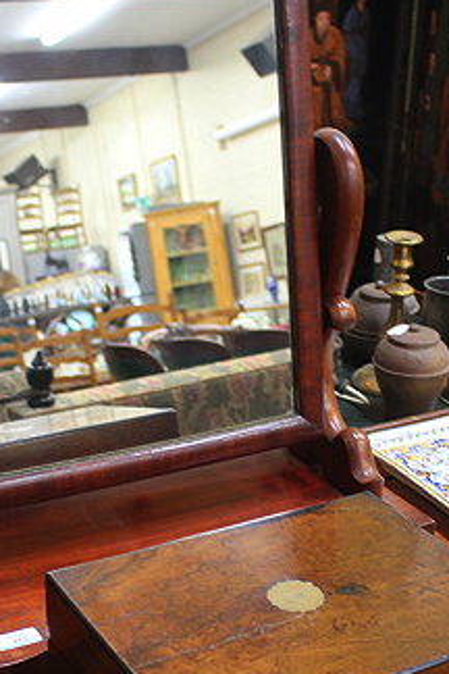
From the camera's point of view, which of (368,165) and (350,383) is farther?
(368,165)

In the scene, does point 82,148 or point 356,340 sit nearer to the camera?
point 82,148

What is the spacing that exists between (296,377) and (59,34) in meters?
0.43

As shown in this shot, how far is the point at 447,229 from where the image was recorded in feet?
7.99

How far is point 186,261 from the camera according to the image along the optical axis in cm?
120

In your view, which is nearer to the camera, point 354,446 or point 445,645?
point 445,645

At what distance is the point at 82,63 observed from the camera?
3.60 ft

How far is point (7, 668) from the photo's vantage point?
0.91 meters

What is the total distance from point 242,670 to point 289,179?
550 millimetres

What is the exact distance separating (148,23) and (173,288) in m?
0.28

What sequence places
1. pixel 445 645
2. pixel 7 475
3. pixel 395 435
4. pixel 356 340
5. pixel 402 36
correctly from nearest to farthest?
pixel 445 645 < pixel 7 475 < pixel 395 435 < pixel 356 340 < pixel 402 36

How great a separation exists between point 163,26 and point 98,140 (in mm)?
128

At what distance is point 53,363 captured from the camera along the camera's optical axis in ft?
3.84

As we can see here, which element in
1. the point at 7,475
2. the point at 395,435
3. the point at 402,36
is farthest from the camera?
the point at 402,36

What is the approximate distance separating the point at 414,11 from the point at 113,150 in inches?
59.1

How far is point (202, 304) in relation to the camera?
4.06 ft

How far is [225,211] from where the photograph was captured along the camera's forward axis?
117 cm

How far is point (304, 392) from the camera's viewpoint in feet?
3.97

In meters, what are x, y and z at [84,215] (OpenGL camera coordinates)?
(-0.14, 0.12, -1.13)

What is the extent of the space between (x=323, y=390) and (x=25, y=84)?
0.45m

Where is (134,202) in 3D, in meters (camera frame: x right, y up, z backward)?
(-0.09, 0.14, -1.15)

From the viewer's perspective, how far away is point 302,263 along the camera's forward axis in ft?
3.87

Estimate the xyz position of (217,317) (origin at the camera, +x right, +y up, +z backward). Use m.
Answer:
(-0.01, 0.02, -1.24)
